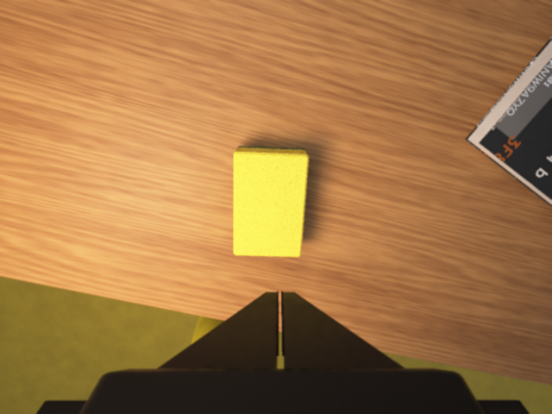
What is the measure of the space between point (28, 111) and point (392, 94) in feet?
1.214

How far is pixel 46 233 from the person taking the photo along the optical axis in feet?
1.236

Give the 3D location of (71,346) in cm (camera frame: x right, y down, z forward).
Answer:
(-76.9, 52.3, 122.2)

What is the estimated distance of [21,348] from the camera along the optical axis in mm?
1222

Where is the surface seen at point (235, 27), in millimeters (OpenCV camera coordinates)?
(-39, -170, 308)

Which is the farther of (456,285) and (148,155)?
(456,285)

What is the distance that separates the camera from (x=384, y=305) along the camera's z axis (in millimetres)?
421

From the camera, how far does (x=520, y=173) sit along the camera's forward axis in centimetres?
33.6

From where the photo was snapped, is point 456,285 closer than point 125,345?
Yes

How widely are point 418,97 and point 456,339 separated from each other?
1.072 feet

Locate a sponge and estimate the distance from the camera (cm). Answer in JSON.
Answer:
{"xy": [269, 200], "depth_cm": 33.2}

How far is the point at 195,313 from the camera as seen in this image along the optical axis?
1.376 feet

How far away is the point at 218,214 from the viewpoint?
37.3 cm

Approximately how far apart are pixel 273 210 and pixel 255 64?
145 millimetres

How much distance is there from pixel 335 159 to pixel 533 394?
1645 mm

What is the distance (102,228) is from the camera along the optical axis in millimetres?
376

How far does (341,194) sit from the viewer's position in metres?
0.367
